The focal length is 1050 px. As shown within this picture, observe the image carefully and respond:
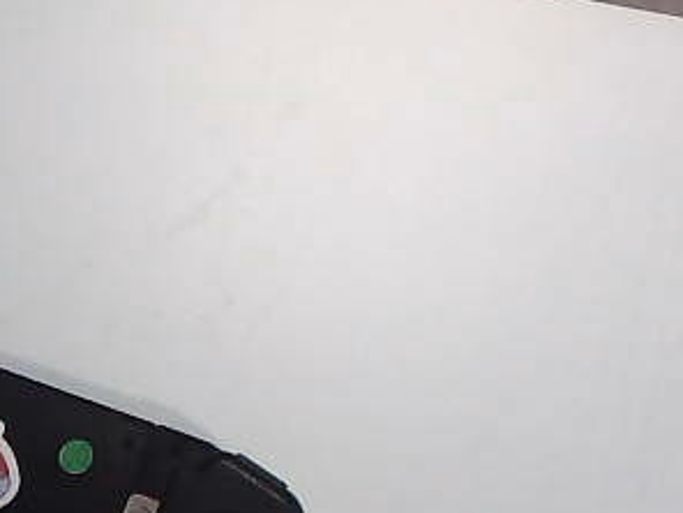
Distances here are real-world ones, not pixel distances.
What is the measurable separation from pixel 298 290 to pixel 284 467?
0.192 ft

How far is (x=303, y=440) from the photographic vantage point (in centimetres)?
33.7

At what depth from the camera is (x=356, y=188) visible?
0.368m

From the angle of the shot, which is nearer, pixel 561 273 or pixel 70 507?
pixel 70 507

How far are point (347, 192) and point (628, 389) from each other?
0.110 meters

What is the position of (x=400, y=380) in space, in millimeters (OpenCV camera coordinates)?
(19, 40, 346)

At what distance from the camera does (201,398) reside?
33.9 cm

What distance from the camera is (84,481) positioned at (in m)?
0.300

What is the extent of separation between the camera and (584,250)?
14.38 inches

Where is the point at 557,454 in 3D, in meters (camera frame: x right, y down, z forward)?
(0.066, 0.061, 0.341)

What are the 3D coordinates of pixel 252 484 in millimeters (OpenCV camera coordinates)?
(-25, 63, 295)

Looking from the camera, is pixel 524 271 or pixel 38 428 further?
pixel 524 271

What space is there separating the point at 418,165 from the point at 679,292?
94 millimetres

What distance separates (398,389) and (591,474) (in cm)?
6.3

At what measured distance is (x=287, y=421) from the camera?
33.9 cm

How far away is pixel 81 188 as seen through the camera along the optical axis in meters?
0.360

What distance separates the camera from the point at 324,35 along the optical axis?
15.25 inches

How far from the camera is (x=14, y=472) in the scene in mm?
299

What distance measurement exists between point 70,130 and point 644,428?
21.5 cm

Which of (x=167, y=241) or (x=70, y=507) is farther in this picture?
(x=167, y=241)

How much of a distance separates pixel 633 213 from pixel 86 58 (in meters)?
0.201
